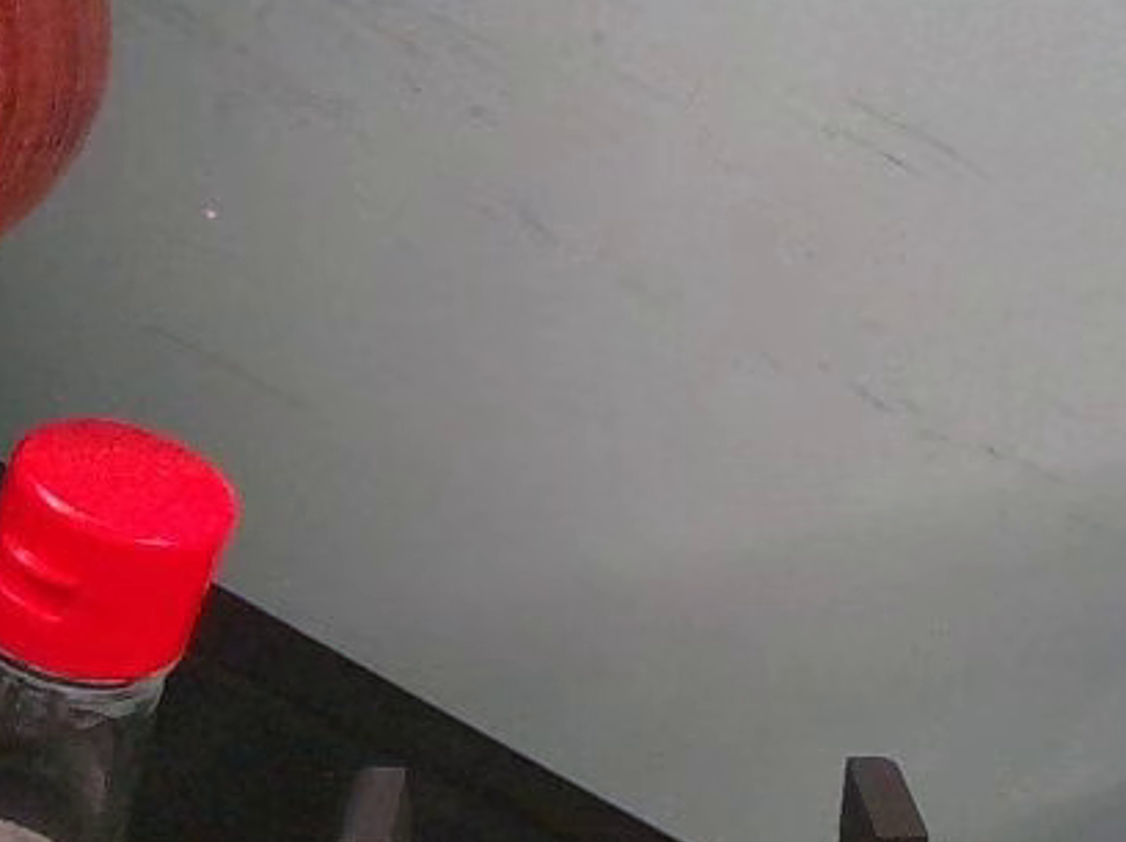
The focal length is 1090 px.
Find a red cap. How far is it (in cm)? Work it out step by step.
Position in the image: (108, 526)
Opposite edges: (51, 672), (145, 434)
Apparent span = sqrt((145 - 51)**2 + (672 - 434)**2) = 256 px
Physical span ~ 3.2 cm
Depth = focal length * physical span / apparent span = 1090 * 3.2 / 256 = 13.6 cm
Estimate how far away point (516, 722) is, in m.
0.749
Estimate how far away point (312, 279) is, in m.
0.692
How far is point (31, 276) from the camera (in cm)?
72.6
